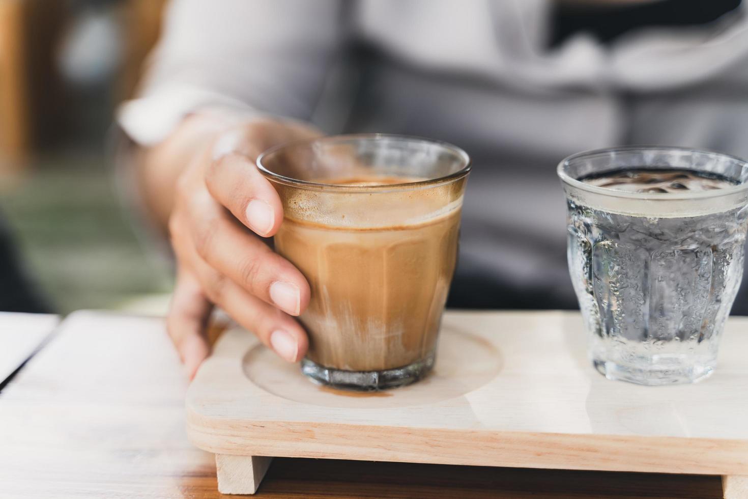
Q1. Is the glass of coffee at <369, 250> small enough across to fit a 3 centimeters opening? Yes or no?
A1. no

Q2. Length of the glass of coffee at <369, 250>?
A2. roughly 9.2 centimeters

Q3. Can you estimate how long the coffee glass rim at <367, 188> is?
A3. roughly 7.7 centimeters

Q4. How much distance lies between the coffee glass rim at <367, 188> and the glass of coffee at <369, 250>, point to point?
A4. roughly 2.5 centimeters

